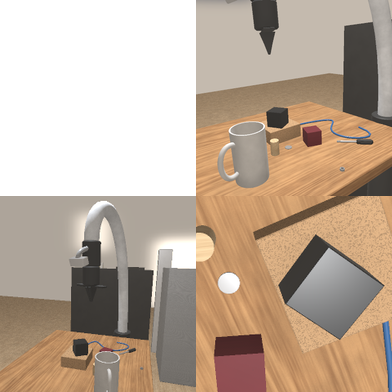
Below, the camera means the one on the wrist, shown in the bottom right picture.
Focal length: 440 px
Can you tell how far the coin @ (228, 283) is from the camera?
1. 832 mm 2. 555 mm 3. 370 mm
3
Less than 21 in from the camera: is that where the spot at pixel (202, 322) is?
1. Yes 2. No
1
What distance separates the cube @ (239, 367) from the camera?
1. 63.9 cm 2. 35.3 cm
2
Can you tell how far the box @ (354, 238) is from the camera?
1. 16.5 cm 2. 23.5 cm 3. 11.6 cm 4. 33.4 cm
4
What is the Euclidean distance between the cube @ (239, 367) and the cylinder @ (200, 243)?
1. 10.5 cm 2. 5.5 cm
1
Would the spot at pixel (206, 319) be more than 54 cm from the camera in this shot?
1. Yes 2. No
2
